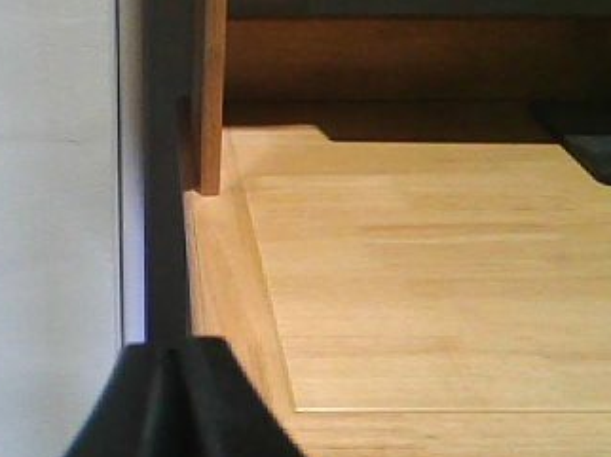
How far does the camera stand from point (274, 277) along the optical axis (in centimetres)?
60.4

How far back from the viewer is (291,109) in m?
0.892

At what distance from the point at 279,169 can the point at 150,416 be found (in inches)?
26.36

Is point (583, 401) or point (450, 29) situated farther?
point (450, 29)

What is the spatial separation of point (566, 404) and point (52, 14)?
1.306 ft

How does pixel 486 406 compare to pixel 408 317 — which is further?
pixel 408 317

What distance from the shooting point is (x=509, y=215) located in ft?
2.325

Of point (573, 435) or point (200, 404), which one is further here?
point (573, 435)

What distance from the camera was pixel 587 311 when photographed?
59.5 cm

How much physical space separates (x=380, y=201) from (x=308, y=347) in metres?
0.210

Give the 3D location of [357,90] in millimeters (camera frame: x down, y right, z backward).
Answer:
(-134, 50, -919)

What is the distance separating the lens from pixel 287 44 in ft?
2.910

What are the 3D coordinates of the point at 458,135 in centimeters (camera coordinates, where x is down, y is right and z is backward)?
(-8.2, 13.1, -84.9)

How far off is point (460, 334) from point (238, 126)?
1.174 ft

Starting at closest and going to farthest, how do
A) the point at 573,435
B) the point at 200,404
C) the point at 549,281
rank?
the point at 200,404, the point at 573,435, the point at 549,281

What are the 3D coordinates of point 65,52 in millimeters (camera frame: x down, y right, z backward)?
(-123, -166, -636)

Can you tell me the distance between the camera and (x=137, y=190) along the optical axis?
0.726 metres

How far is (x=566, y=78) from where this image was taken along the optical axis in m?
0.944

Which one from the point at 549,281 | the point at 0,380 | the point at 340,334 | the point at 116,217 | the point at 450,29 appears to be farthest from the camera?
the point at 450,29

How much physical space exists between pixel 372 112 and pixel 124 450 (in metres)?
0.816

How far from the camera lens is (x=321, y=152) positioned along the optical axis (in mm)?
800

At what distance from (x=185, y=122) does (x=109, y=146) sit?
18.6 cm

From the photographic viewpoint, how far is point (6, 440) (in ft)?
2.562
